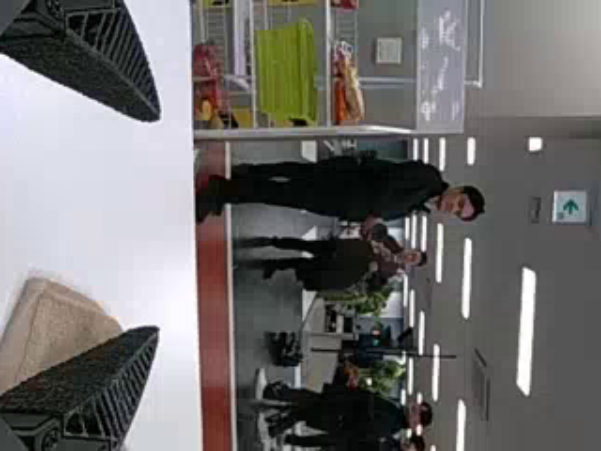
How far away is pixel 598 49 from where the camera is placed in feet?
6.197

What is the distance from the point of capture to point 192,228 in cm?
60.1

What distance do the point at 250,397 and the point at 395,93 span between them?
120.48 inches

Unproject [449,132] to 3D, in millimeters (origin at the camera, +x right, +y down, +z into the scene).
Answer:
(623, -388, 1662)

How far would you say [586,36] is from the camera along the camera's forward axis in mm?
1889

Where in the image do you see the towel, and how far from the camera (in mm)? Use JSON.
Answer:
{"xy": [53, 329], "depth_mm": 338}

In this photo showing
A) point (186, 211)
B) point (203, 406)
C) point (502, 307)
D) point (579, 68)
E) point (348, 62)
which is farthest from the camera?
point (502, 307)

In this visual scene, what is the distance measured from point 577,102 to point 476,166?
4260 mm

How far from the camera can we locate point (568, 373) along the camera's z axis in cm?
321.2

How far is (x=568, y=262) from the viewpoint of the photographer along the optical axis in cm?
322.2

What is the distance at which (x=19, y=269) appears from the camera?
307mm

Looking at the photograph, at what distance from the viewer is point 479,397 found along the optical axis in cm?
544.4

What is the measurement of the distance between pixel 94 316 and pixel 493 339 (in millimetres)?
5522

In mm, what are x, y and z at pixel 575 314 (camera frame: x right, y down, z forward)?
(2176, 706, 3088)

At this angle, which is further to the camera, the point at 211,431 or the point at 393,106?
the point at 211,431

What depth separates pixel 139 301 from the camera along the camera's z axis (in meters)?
0.466

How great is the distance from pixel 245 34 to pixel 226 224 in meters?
1.570
